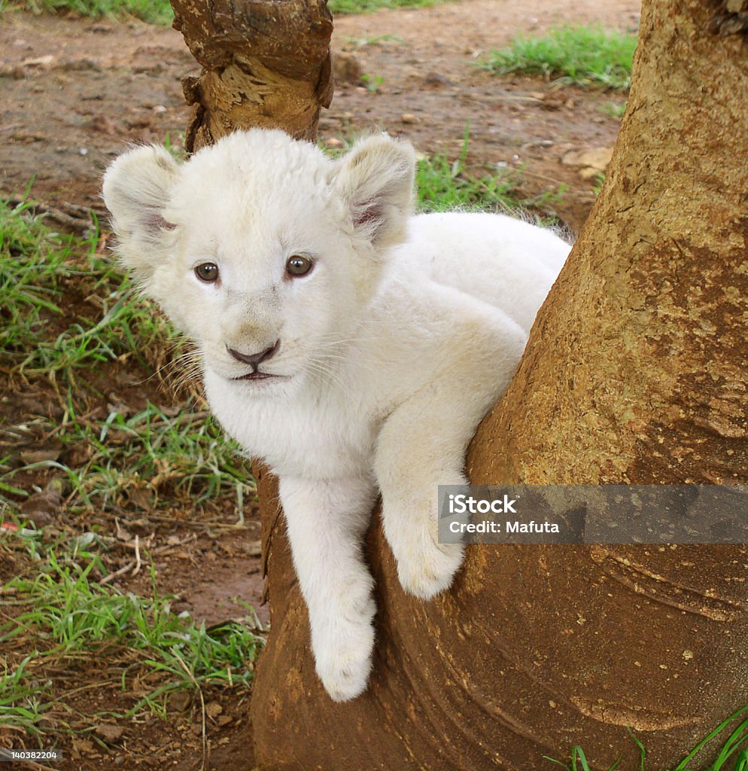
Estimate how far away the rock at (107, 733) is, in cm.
361.1
